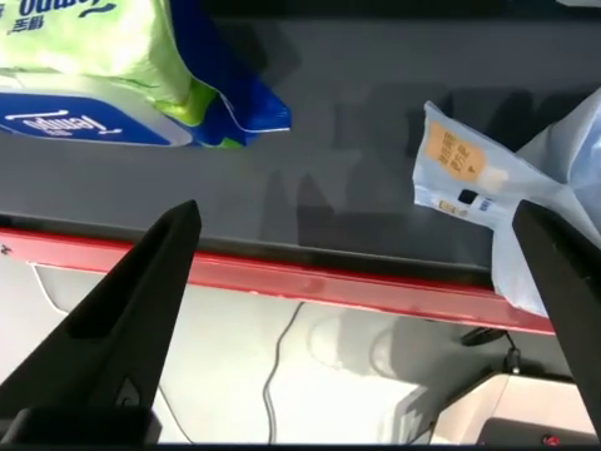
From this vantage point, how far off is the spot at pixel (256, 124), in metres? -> ~0.231 metres.
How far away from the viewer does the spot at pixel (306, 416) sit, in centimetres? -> ~111.3 centimetres.
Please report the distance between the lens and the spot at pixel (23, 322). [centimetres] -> ~122.1 centimetres.
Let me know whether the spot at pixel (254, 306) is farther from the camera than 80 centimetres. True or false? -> True.
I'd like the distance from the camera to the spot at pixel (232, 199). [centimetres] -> ~23.0 centimetres.
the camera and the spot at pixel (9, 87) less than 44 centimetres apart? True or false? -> True.
